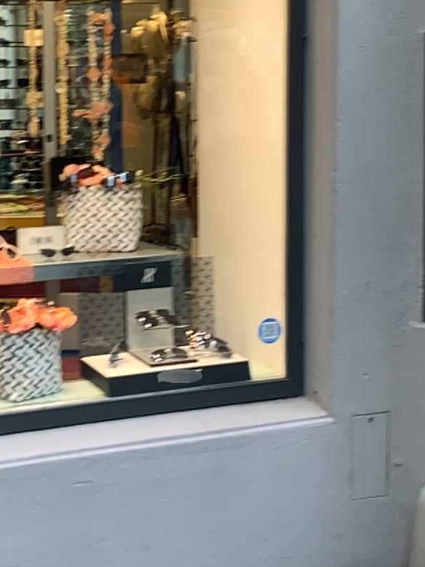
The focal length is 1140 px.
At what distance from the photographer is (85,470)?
11.7 ft

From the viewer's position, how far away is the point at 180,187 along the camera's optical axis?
14.7ft

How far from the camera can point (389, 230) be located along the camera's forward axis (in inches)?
153

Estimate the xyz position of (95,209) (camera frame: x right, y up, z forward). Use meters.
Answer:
(-0.43, 0.27, 4.19)

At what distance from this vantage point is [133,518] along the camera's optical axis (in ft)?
12.1

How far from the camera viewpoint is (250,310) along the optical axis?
4.24m

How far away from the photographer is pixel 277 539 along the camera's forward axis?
12.9 feet

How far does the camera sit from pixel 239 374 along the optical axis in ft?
13.2

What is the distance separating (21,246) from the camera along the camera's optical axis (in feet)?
13.4

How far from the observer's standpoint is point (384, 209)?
386cm
